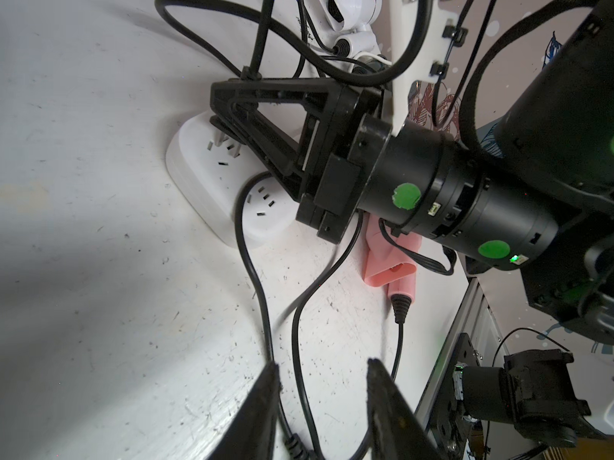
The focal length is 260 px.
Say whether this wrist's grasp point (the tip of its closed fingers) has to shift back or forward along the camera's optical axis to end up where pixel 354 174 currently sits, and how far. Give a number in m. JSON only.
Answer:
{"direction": "forward", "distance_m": 0.020}

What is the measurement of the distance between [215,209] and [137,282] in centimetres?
6.0

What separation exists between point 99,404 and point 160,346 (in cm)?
3.3

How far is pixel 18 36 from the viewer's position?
0.495 feet

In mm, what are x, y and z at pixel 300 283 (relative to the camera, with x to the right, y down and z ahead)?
(-5, 46, 240)

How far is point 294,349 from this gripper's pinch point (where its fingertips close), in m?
0.121

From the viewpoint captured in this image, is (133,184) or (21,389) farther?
(133,184)

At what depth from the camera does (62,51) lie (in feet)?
0.535

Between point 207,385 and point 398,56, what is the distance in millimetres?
201

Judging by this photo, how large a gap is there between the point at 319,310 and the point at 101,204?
0.180m

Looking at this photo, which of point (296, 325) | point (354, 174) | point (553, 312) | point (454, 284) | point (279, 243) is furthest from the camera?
point (454, 284)

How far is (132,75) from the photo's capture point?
187 mm

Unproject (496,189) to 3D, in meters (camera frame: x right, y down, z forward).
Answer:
(0.100, -0.020, 0.129)

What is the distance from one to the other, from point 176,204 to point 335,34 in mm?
402

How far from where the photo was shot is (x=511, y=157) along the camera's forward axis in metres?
0.115

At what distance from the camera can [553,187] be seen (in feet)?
0.353

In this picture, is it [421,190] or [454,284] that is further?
[454,284]

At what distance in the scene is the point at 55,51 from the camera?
160mm

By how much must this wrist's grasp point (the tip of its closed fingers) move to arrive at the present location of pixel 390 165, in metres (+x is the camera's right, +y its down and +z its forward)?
(0.038, -0.080, 0.036)

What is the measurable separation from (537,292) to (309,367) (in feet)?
0.559

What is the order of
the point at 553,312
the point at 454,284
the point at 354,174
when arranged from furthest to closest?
1. the point at 454,284
2. the point at 553,312
3. the point at 354,174

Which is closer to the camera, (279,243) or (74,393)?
(74,393)

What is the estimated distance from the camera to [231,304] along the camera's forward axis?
0.628ft

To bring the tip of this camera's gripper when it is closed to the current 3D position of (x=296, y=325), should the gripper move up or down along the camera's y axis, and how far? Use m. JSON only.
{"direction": "down", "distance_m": 0.024}

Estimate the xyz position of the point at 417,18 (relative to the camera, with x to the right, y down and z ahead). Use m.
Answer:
(0.044, -0.079, 0.099)

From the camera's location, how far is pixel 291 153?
0.160 metres

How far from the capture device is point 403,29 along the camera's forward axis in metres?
0.107
